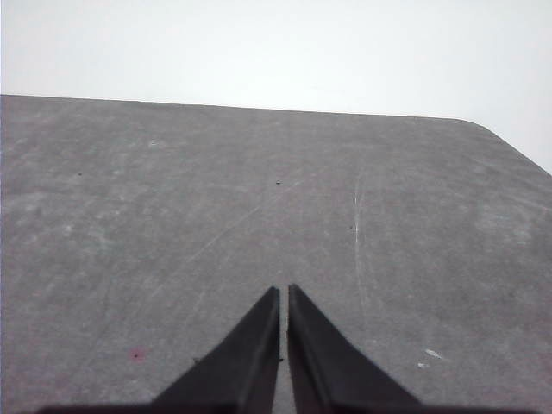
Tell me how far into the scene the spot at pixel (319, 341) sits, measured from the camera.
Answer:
8.8 cm.
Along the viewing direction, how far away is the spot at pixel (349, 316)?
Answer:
28.9 cm.
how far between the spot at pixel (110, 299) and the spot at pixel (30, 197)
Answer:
18.7 cm.
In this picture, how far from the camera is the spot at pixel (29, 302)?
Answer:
27.8 cm.
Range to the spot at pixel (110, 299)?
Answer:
28.6 cm.
